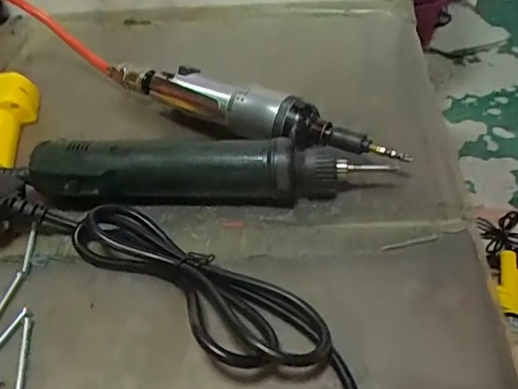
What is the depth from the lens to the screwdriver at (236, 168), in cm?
35.8
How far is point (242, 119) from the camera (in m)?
0.393
